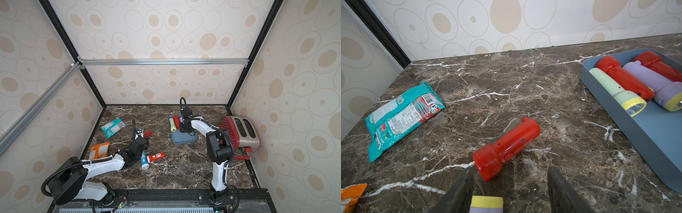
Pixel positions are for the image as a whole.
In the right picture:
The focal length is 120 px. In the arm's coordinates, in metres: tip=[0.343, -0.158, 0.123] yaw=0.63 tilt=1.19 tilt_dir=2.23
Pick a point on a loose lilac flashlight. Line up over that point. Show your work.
Loose lilac flashlight: pixel (486, 204)
Spot straight below the gripper: (516, 194)
Gap right in the image: about -0.034 m
Gap up in the image: about -0.015 m
Image right, in the arm's axes = (cos(yaw), sin(yaw)) = (cos(0.63), sin(0.63)) = (0.808, 0.589)
Image up, in the arm's axes = (-sin(yaw), cos(yaw)) = (-0.589, 0.808)
Move = gap right * image right + gap up * image up = -0.034 * (0.808, 0.589) + (-0.015) * (-0.589, 0.808) = (-0.019, -0.032) m
New position = tip + move = (0.343, -0.158) + (-0.019, -0.032) = (0.324, -0.190) m
Distance to move = sqrt((-0.019)^2 + (-0.032)^2) = 0.037 m
Lined up before the move (within 0.02 m)? 0.037 >= 0.02, so no
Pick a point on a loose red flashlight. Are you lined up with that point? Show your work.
Loose red flashlight: pixel (507, 145)
Spot straight below the gripper: (516, 194)
Gap right in the image: about -0.010 m
Gap up in the image: about 0.057 m
Image right, in the arm's axes = (cos(yaw), sin(yaw)) = (cos(0.63), sin(0.63)) = (0.808, 0.589)
Image up, in the arm's axes = (-sin(yaw), cos(yaw)) = (-0.589, 0.808)
Move = gap right * image right + gap up * image up = -0.010 * (0.808, 0.589) + 0.057 * (-0.589, 0.808) = (-0.042, 0.040) m
New position = tip + move = (0.343, -0.158) + (-0.042, 0.040) = (0.301, -0.118) m
Distance to move = sqrt((-0.042)^2 + 0.040^2) = 0.058 m
Lined up (within 0.02 m)? 0.058 >= 0.02, so no
